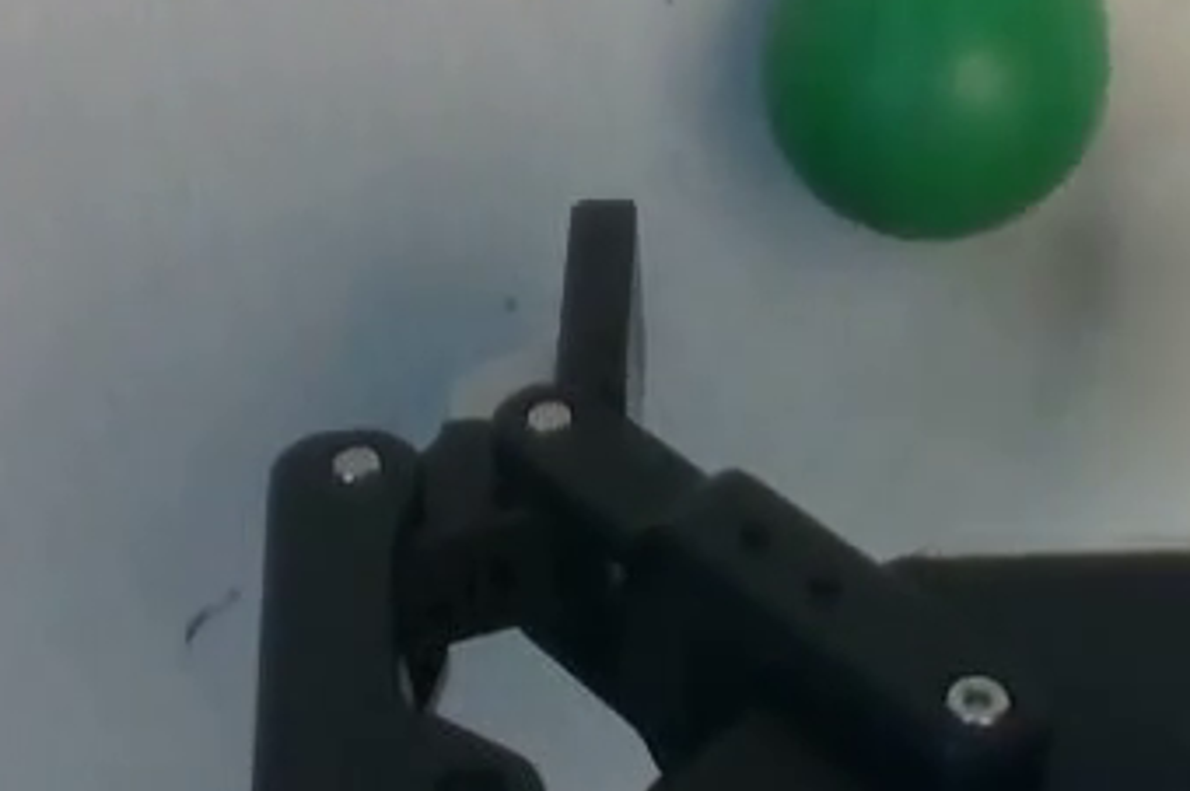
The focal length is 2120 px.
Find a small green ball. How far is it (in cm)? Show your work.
Location: (936, 64)
Endpoints: (764, 56), (1107, 56)
Apparent span = 1107 − 764 = 343 px
Real span ≈ 4.1 cm
Distance = focal length × real span ÷ apparent span = 2120 × 4.1 ÷ 343 = 25.3 cm
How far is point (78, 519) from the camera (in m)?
0.336
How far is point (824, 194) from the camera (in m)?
0.264
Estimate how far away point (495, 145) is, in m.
0.296
